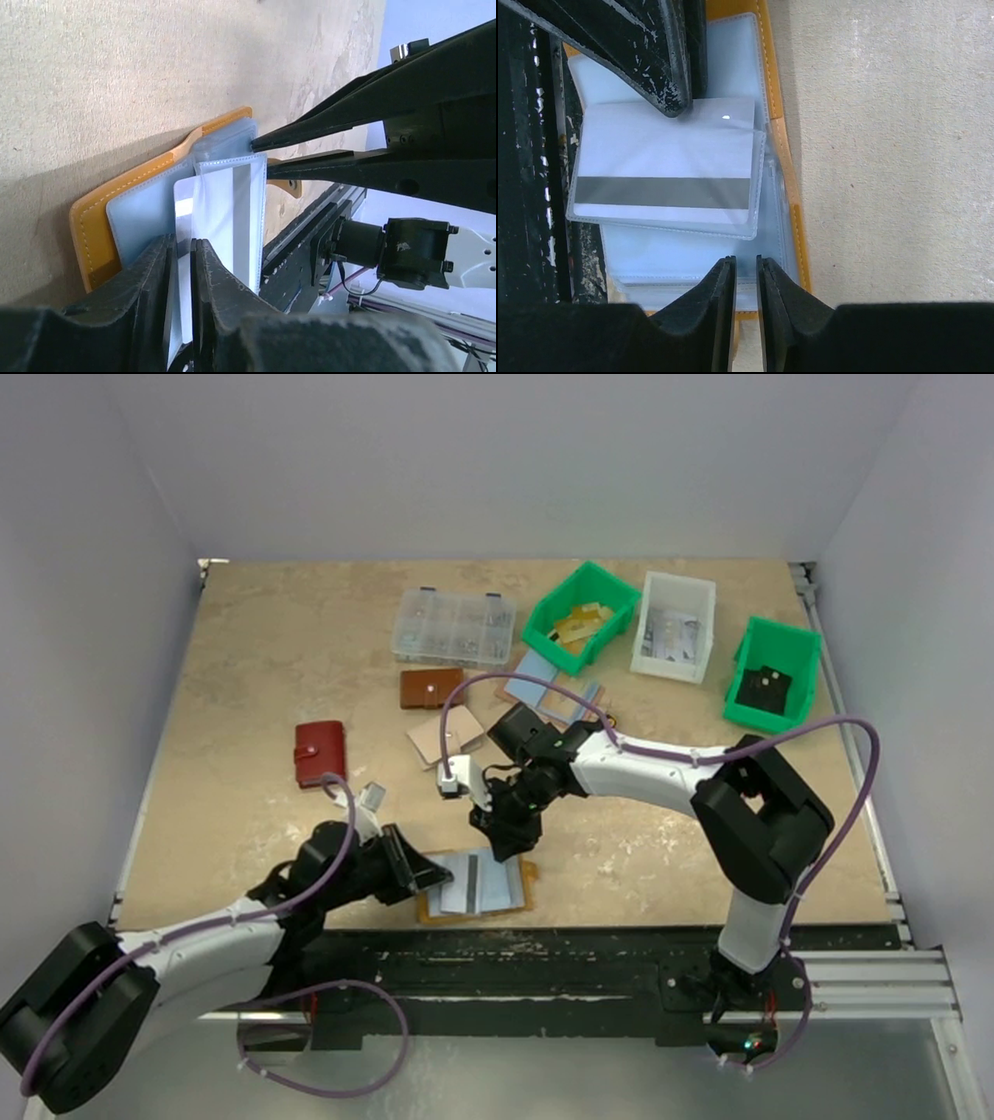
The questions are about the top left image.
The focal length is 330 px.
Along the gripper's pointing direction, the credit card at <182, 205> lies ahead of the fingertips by 1.3 centimetres.
